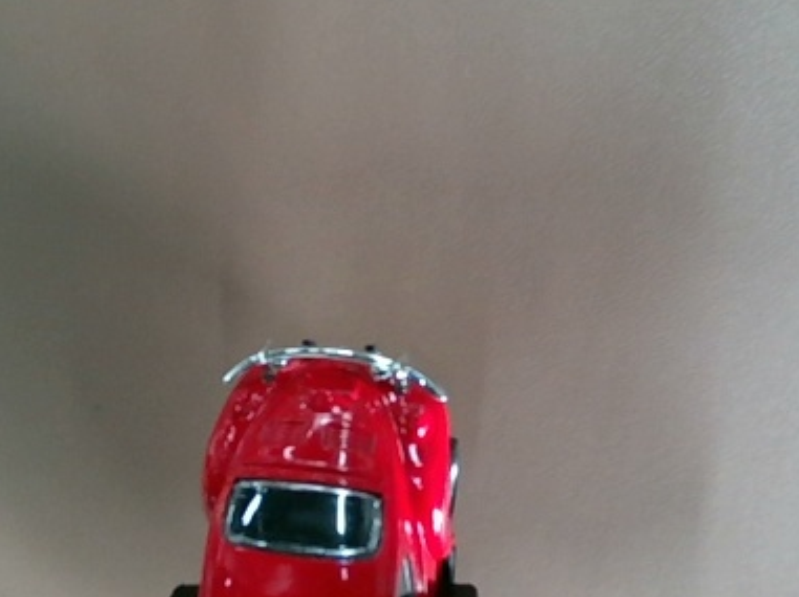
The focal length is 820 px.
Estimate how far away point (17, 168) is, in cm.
18.3
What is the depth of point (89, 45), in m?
0.170
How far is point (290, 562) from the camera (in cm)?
12.5
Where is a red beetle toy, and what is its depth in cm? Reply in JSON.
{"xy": [332, 453], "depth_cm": 12.8}
